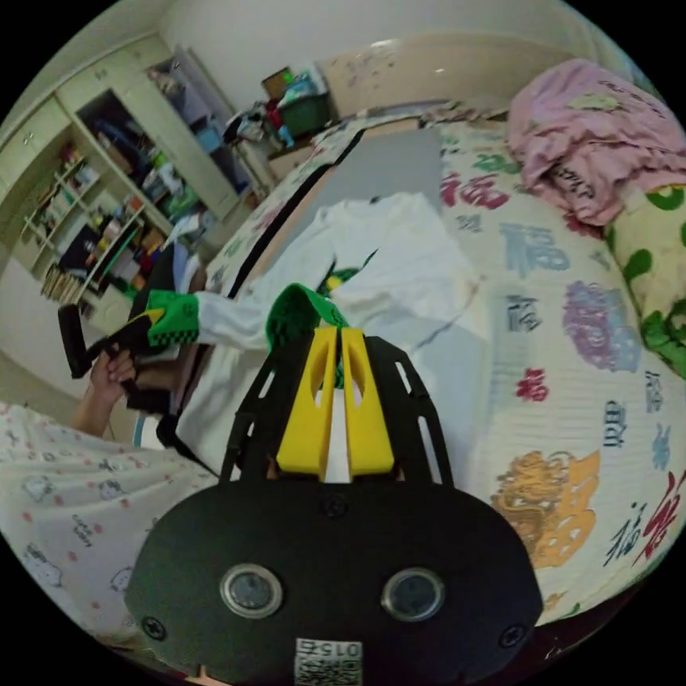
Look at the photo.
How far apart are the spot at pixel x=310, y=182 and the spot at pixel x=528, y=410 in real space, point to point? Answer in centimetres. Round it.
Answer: I get 135 cm.
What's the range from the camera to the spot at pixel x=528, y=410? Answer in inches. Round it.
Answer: 13 in.
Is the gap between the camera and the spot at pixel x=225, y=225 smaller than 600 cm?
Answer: yes
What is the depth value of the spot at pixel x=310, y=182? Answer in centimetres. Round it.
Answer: Close to 105 cm.
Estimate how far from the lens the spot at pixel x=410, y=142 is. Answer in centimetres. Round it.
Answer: Close to 98 cm.
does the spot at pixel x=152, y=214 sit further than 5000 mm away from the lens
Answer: no
